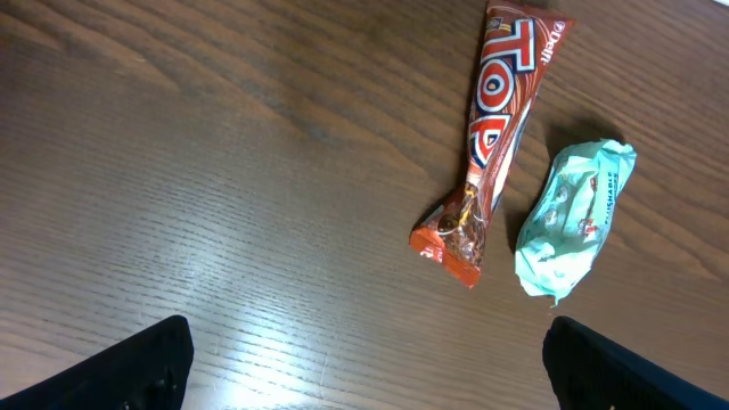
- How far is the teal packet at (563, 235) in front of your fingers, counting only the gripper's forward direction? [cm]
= 13.9
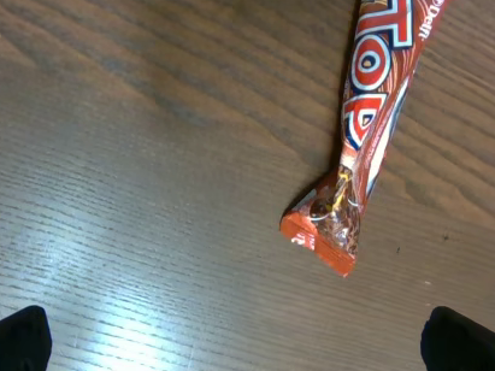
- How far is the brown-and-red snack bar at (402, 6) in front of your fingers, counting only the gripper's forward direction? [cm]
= 16.7
